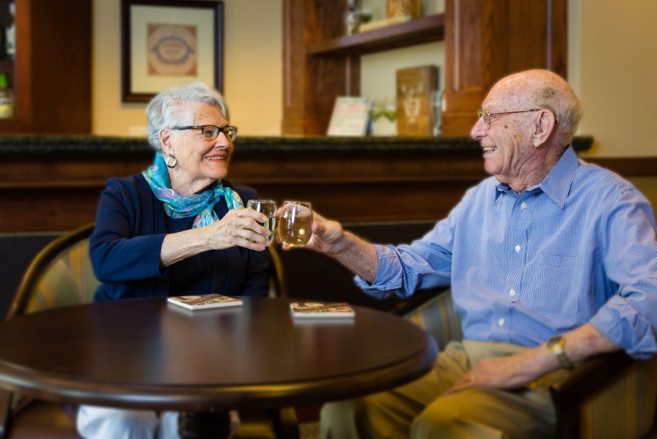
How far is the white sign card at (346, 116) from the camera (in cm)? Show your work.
Opposite edges: (330, 116), (369, 116)
True span ≈ 23.8 cm
Apparent span = 369 - 330 = 39 px
Focal length ≈ 780 px
Depth = focal length × true span / apparent span = 780 × 23.8 / 39 = 476.0 cm
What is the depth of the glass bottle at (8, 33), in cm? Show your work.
Opposite edges: (7, 0), (7, 59)
True span ≈ 35.3 cm
Apparent span = 59 - 0 = 59 px
Depth = focal length × true span / apparent span = 780 × 35.3 / 59 = 466.7 cm
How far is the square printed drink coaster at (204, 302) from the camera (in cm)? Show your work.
Opposite edges: (170, 303), (239, 299)
True span ≈ 15.9 cm
Apparent span = √((239 - 170)² + (303 - 299)²) = 69 px
Depth = focal length × true span / apparent span = 780 × 15.9 / 69 = 179.7 cm
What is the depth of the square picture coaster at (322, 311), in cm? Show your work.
Opposite edges: (290, 311), (354, 311)
True span ≈ 14.2 cm
Apparent span = 354 - 290 = 64 px
Depth = focal length × true span / apparent span = 780 × 14.2 / 64 = 173.1 cm
